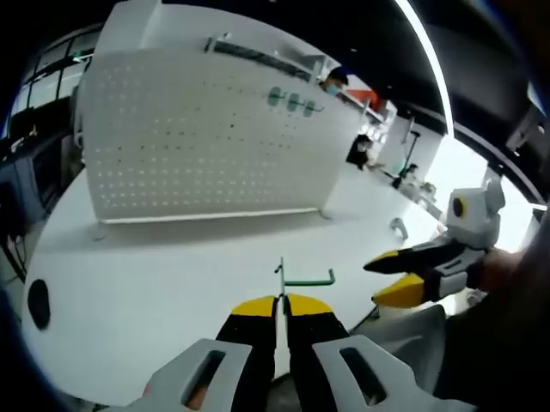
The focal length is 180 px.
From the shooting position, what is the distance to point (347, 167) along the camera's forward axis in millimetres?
1654

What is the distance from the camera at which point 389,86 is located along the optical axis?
2805mm

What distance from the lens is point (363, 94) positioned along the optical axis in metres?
3.279

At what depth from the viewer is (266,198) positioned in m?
0.503

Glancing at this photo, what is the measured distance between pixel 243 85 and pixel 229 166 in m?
0.183

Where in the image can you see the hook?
[304, 282]

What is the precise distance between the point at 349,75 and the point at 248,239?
4253 millimetres

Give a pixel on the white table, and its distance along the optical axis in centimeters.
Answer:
[155,266], 27.1 centimeters

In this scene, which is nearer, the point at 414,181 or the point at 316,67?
the point at 316,67

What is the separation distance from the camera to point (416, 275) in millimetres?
126

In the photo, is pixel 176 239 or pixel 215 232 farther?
pixel 215 232

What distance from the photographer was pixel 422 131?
3.680 m

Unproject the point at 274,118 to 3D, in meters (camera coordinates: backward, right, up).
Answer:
(-0.374, -0.007, 0.204)

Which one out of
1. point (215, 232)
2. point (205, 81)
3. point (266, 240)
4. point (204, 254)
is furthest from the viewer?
point (266, 240)

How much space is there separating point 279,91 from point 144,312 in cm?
48.7

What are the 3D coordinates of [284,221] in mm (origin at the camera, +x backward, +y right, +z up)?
(-529, 20, -35)

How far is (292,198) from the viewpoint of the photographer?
55.6 cm

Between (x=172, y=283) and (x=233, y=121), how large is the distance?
330 millimetres

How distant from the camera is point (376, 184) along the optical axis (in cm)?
143.2

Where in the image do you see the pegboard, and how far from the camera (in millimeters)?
[198, 146], 328 millimeters
